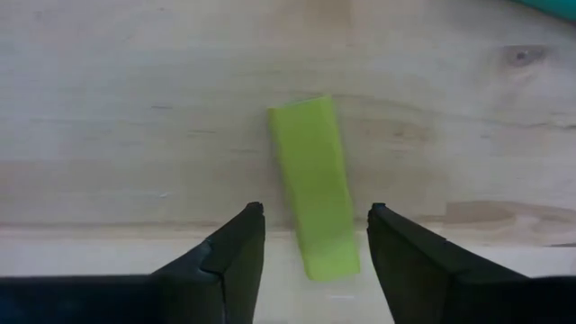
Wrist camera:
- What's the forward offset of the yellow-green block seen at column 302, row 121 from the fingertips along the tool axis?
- 1.0 cm
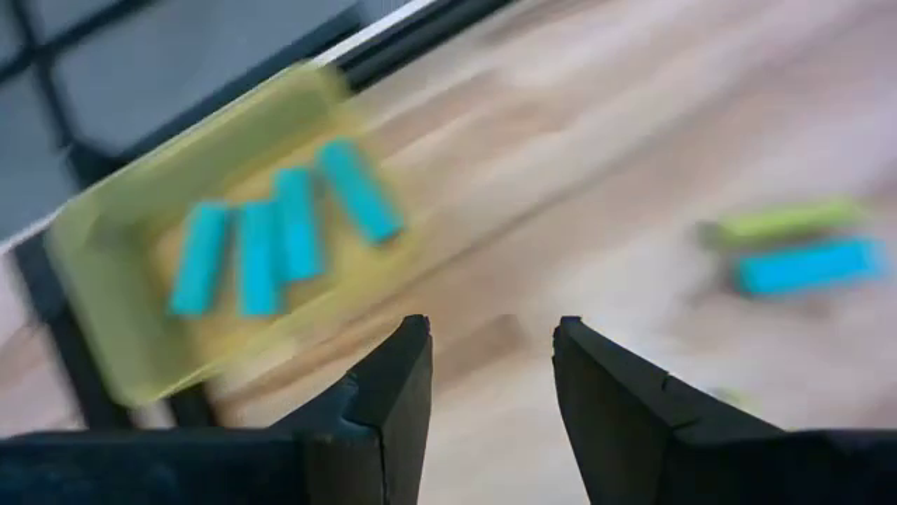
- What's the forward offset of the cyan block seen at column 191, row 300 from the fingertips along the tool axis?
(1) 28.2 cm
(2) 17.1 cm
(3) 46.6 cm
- (2) 17.1 cm
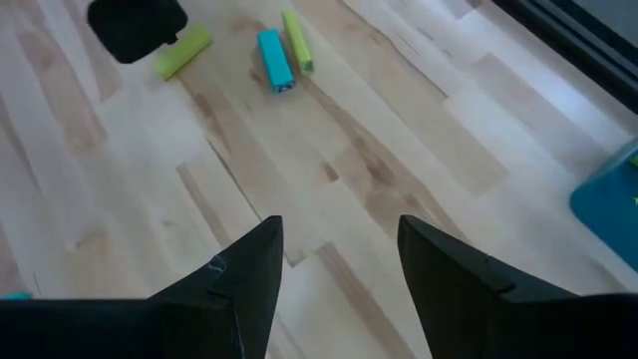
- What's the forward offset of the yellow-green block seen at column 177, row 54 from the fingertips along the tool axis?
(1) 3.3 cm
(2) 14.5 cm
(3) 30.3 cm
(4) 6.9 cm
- (3) 30.3 cm
